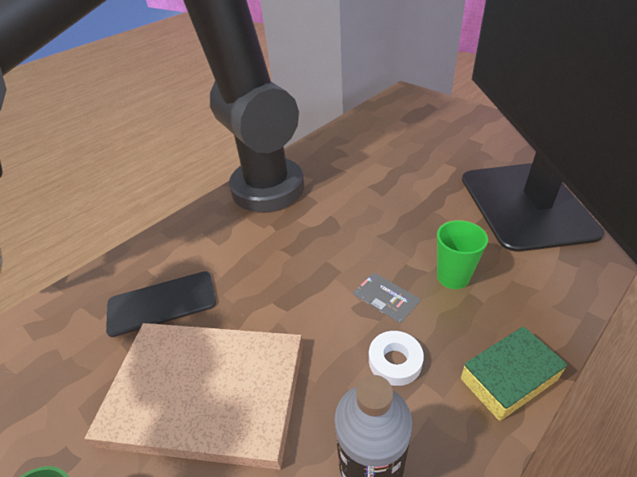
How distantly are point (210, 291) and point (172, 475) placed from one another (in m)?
0.256

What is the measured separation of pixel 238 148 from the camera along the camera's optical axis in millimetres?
756

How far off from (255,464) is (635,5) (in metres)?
0.654

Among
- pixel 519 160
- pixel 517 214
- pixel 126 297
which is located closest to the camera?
pixel 126 297

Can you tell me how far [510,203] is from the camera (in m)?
0.756

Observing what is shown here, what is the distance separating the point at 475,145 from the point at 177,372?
2.396 ft

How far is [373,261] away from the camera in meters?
0.690

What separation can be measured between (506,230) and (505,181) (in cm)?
13.9

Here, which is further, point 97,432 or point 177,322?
point 177,322

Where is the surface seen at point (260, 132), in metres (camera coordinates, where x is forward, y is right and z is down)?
(0.694, -0.093, -0.171)

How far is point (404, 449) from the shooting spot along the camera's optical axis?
0.375 meters

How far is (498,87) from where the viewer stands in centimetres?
80.6

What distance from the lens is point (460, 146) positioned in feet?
3.007

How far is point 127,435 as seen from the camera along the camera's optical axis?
48.6cm

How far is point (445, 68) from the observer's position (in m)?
1.591

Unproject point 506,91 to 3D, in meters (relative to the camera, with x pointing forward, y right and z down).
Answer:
(0.775, 0.339, -0.266)

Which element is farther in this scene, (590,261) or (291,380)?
(590,261)
